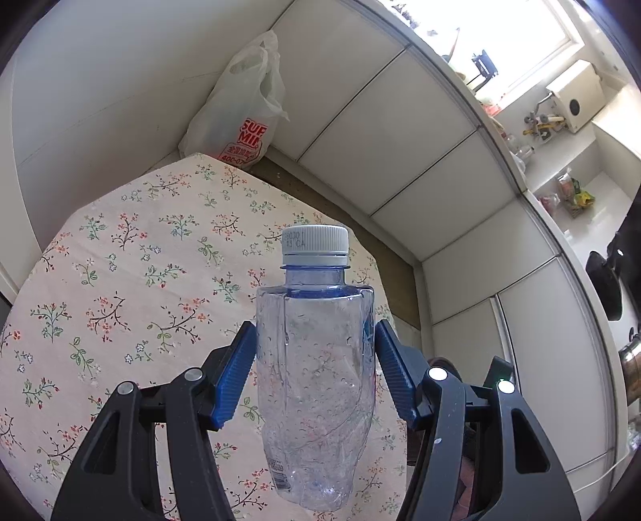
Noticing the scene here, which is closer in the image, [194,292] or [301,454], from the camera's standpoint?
[301,454]

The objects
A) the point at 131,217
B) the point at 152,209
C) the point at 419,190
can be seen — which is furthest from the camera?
the point at 419,190

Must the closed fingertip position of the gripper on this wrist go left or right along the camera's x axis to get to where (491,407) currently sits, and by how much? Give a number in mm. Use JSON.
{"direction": "right", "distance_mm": 61}

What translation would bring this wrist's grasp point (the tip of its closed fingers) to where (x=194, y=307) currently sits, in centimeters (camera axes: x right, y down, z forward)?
(-14.5, 1.5, 13.6)

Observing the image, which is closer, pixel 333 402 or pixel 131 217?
pixel 333 402

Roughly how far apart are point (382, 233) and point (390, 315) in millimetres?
733

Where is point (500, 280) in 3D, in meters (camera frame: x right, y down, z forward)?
(0.742, 0.061, 0.792)

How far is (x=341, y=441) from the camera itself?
0.10 m

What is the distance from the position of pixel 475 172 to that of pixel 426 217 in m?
0.32

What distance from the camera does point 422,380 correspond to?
76mm

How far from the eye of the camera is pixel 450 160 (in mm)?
827

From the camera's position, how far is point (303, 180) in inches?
40.32

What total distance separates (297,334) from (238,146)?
2.517 ft

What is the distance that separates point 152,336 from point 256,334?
7.35 inches

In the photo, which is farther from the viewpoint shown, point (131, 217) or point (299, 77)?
point (299, 77)

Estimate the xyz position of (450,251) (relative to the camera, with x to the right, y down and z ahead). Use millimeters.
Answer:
(676, -71, 1111)

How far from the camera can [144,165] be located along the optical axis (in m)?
0.54

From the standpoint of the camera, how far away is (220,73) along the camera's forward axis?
0.55 metres

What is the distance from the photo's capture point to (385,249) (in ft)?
4.00

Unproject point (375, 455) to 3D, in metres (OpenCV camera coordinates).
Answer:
(0.095, 0.305, 0.301)

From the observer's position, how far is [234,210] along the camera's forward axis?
1.259ft

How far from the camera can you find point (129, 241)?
24.5 centimetres

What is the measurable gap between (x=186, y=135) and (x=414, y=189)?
901mm

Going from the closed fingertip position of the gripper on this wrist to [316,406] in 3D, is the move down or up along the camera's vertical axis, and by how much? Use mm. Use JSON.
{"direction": "down", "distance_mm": 28}

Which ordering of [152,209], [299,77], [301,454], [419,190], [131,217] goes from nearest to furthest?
[301,454] < [131,217] < [152,209] < [299,77] < [419,190]

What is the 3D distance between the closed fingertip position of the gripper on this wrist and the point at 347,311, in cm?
3.5

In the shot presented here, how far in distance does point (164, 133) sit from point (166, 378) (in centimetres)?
65.3
